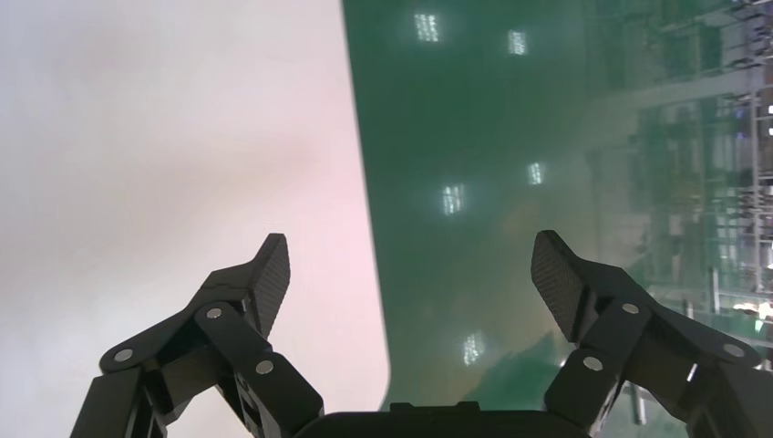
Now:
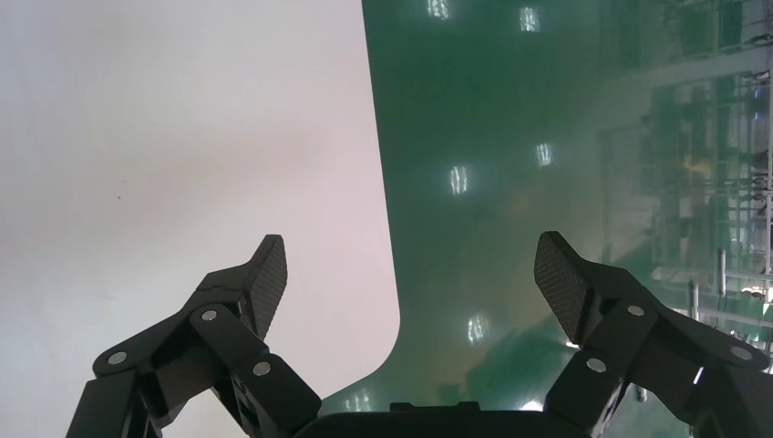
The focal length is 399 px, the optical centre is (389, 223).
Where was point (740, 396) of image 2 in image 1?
on the gripper
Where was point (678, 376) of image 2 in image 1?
on the gripper
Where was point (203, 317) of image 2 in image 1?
on the gripper
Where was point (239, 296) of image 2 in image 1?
on the gripper
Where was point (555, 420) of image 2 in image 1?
on the gripper
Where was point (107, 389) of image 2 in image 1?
on the gripper
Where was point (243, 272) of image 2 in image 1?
on the gripper
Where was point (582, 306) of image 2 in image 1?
on the gripper
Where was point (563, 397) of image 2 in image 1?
on the gripper
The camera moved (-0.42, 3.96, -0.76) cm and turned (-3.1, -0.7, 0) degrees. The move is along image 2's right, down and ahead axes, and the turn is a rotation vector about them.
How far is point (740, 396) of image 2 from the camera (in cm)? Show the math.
Match in image 1: it moves with the camera, so can't triangulate
Depth by eye ≈ 7.6 cm
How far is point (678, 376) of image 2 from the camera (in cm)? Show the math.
Match in image 1: it moves with the camera, so can't triangulate
Depth by eye ≈ 9.3 cm
